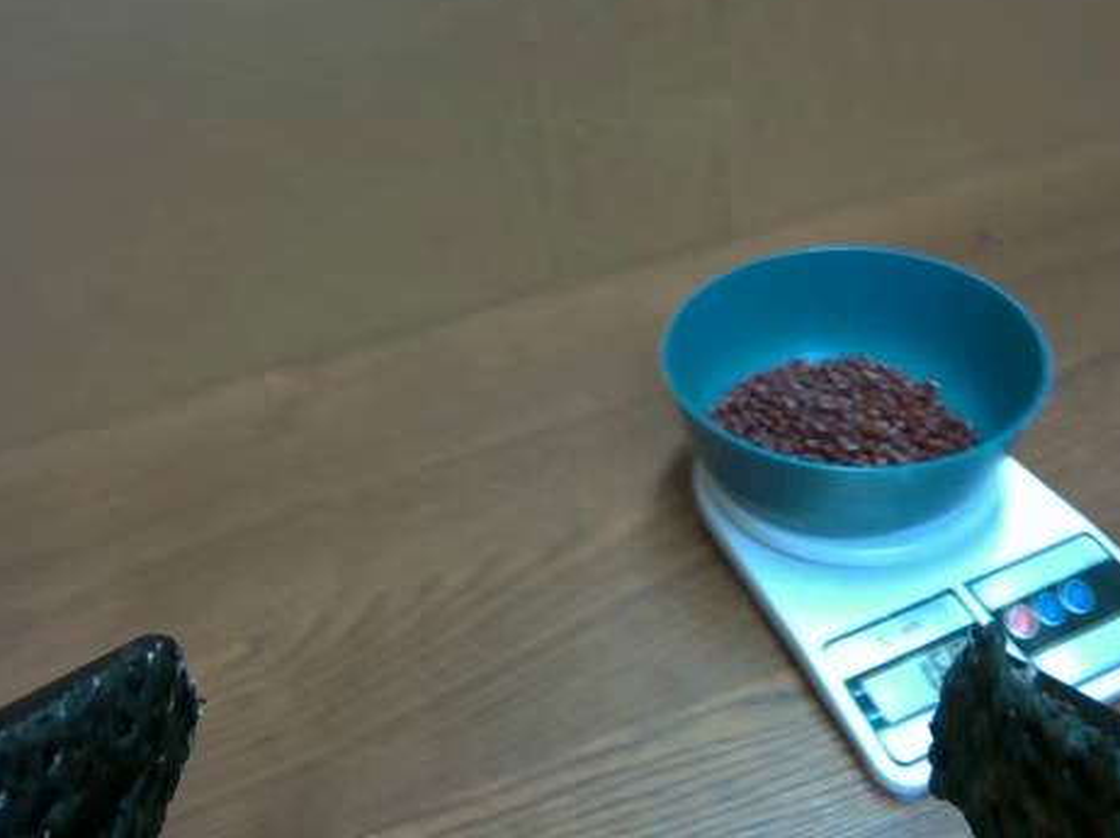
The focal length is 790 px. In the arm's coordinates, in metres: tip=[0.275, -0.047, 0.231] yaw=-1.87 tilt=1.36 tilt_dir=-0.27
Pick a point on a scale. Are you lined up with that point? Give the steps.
Scale: at (875, 603)
Where the gripper would land if lowered straight down: below the image
Error right in the image ≈ 0.102 m
Error up in the image ≈ 0.163 m
Image right, in the arm's axes = (cos(yaw), sin(yaw)) = (cos(-1.87), sin(-1.87)) = (-0.295, -0.956)
Image up, in the arm's axes = (-sin(yaw), cos(yaw)) = (0.956, -0.295)
Move = error right * image right + error up * image up = 0.102 * (-0.295, -0.956) + 0.163 * (0.956, -0.295) = (0.126, -0.146) m
New position = tip + move = (0.275, -0.047) + (0.126, -0.146) = (0.401, -0.193) m
Distance to move = sqrt(0.126^2 + (-0.146)^2) = 0.193 m
Lined up (within 0.02 m)? 0.193 >= 0.02, so no
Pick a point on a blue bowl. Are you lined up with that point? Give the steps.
Blue bowl: at (832, 302)
Where the gripper would land if lowered straight down: below the image
Error right in the image ≈ 0.118 m
Error up in the image ≈ 0.319 m
Image right, in the arm's axes = (cos(yaw), sin(yaw)) = (cos(-1.87), sin(-1.87)) = (-0.295, -0.956)
Image up, in the arm's axes = (-sin(yaw), cos(yaw)) = (0.956, -0.295)
Move = error right * image right + error up * image up = 0.118 * (-0.295, -0.956) + 0.319 * (0.956, -0.295) = (0.270, -0.207) m
New position = tip + move = (0.275, -0.047) + (0.270, -0.207) = (0.545, -0.254) m
Distance to move = sqrt(0.270^2 + (-0.207)^2) = 0.340 m
Lined up (within 0.02 m)? 0.340 >= 0.02, so no
